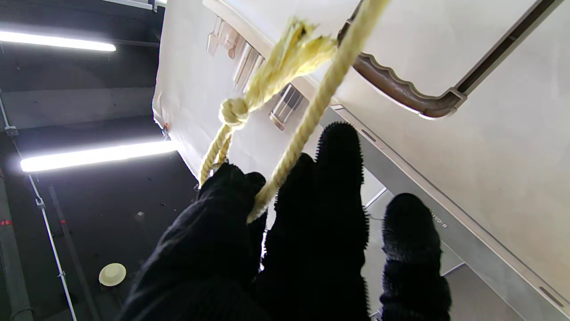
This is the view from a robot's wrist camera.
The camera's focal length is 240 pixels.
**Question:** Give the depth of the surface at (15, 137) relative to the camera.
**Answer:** 1848 mm.

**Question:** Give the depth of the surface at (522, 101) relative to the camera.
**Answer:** 299 mm.

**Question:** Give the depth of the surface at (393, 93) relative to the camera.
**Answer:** 206 mm.

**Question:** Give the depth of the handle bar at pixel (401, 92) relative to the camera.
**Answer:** 202 mm.

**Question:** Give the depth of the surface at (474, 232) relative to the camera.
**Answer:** 350 mm.

